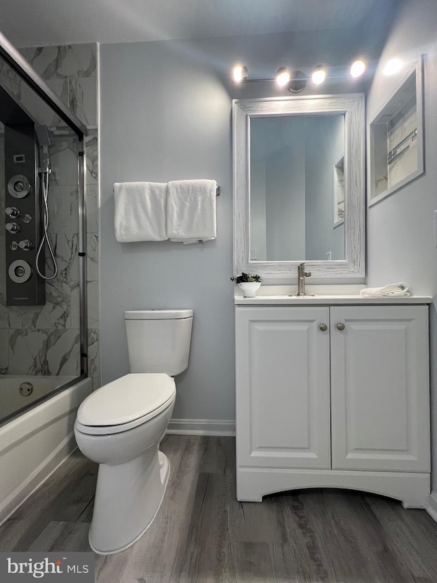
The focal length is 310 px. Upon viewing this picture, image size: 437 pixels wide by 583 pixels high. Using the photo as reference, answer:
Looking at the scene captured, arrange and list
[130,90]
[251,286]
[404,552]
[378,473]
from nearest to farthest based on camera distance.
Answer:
1. [404,552]
2. [378,473]
3. [251,286]
4. [130,90]

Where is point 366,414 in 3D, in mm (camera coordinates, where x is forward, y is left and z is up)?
(1245, -598, -497)

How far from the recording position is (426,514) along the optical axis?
119 cm

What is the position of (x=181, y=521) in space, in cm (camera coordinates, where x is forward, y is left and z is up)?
(116, 14, -87)

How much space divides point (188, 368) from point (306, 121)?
1617mm

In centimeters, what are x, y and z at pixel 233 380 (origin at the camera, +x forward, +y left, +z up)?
(187, -9, -54)

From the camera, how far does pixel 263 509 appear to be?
123 cm

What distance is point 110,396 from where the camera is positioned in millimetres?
1230

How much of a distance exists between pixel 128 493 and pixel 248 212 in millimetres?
1477

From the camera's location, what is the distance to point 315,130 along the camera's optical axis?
179 cm

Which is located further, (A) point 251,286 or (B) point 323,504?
(A) point 251,286

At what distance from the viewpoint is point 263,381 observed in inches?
50.3

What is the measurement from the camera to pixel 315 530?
3.67ft

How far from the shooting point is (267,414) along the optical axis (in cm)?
127

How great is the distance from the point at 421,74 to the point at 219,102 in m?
1.06

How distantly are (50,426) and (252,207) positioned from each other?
5.19 ft

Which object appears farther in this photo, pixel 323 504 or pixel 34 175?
pixel 34 175

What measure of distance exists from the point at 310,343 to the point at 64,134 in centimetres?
180

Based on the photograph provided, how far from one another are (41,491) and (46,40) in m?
2.51

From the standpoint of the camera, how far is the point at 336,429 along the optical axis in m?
1.25

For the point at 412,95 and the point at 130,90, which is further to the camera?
the point at 130,90

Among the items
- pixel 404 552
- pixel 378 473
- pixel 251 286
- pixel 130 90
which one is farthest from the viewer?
pixel 130 90

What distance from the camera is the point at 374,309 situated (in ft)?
4.09
